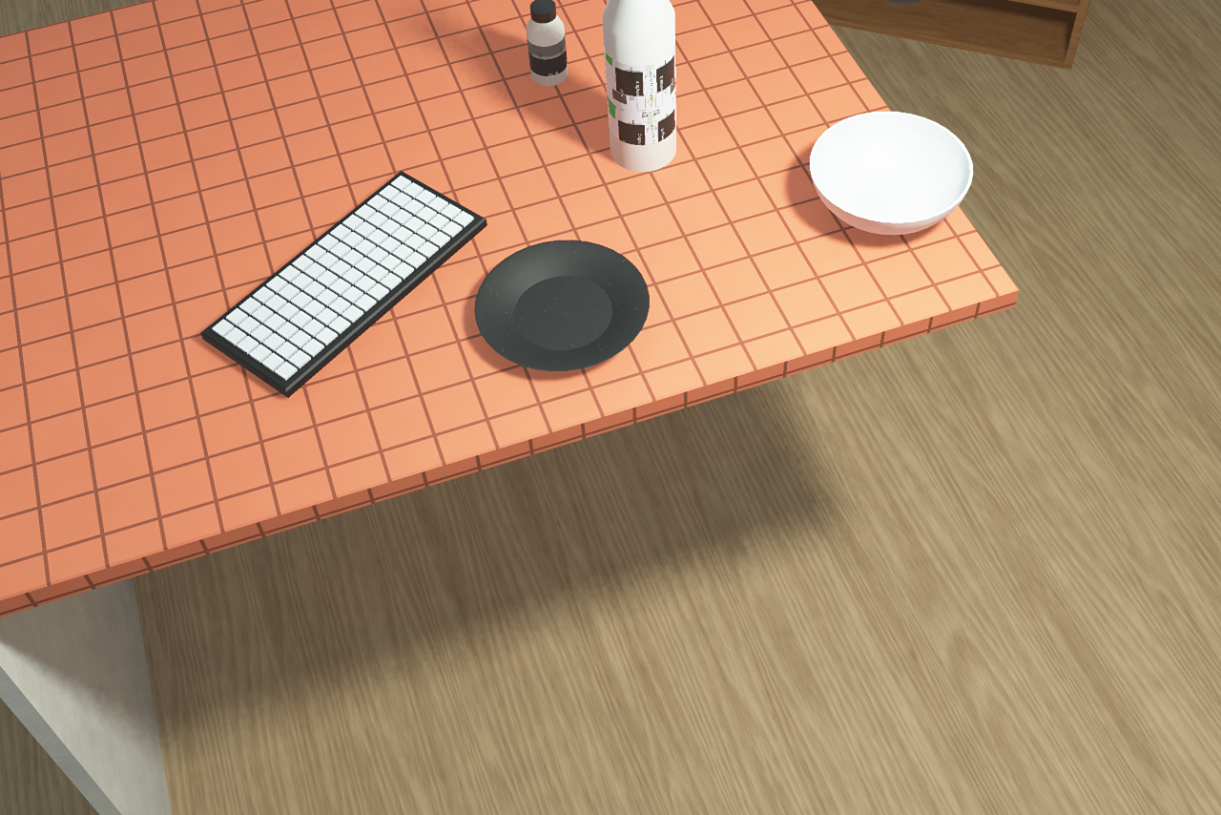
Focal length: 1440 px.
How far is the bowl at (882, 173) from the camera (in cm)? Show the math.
Physical span ≈ 17.1 cm
Endpoints: (811, 173), (972, 173)
Apparent span = 972 − 811 = 161 px
Distance from the camera = focal length × physical span / apparent span = 1440 × 17.1 / 161 = 152.9 cm
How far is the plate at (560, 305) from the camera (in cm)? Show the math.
Physical span ≈ 18.0 cm
Endpoints: (475, 305), (649, 305)
Apparent span = 649 − 475 = 174 px
Distance from the camera = focal length × physical span / apparent span = 1440 × 18.0 / 174 = 149.0 cm
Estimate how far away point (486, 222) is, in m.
1.580
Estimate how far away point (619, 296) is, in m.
1.503
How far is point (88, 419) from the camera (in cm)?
144.6
